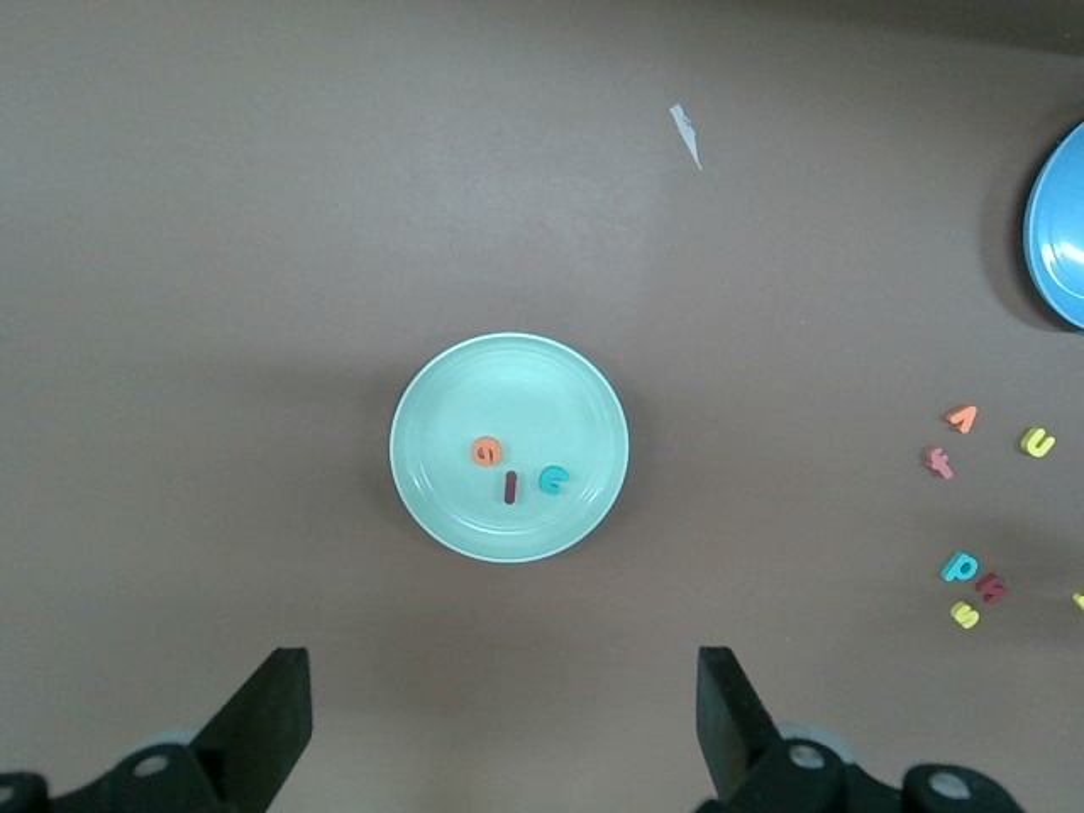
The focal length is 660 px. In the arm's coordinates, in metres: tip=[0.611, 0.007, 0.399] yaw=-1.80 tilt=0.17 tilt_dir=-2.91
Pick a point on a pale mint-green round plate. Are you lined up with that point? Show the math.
Pale mint-green round plate: pixel (525, 390)
Spot straight below the gripper: (498, 377)
Error right in the image ~ 0.022 m
Error up in the image ~ -0.012 m
Image right, in the arm's axes = (cos(yaw), sin(yaw)) = (cos(-1.80), sin(-1.80)) = (-0.227, -0.974)
Image up, in the arm's axes = (-sin(yaw), cos(yaw)) = (0.974, -0.227)
Move = error right * image right + error up * image up = 0.022 * (-0.227, -0.974) + (-0.012) * (0.974, -0.227) = (-0.017, -0.019) m
New position = tip + move = (0.611, 0.007) + (-0.017, -0.019) = (0.594, -0.012) m
Length of the move = sqrt((-0.017)**2 + (-0.019)**2) = 0.025 m
Lined up (within 0.02 m)? 0.025 >= 0.02, so no
